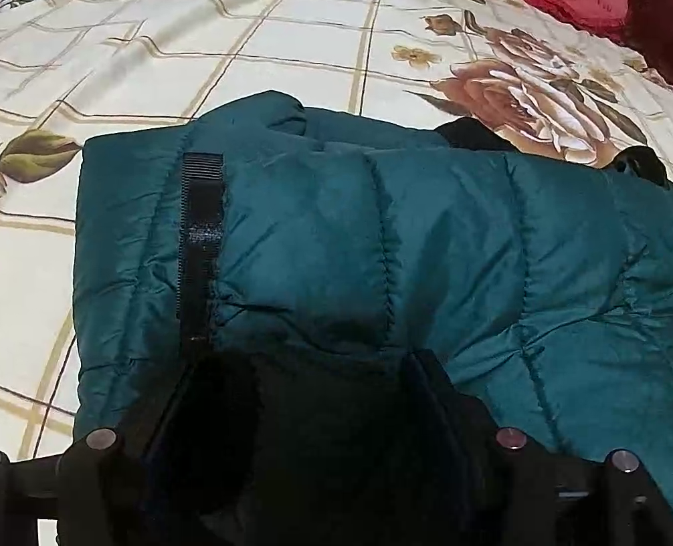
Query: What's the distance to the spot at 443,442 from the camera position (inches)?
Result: Roughly 3.1 inches from the viewpoint.
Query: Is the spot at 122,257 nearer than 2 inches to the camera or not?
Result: Nope
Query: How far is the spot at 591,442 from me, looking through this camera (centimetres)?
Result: Estimated at 10.0 centimetres.
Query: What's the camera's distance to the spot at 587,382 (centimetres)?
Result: The camera is 10.9 centimetres from the spot at 587,382.
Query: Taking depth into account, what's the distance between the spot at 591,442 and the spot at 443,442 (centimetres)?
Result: About 6.2 centimetres.
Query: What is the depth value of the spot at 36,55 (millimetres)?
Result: The camera is 291 millimetres from the spot at 36,55.
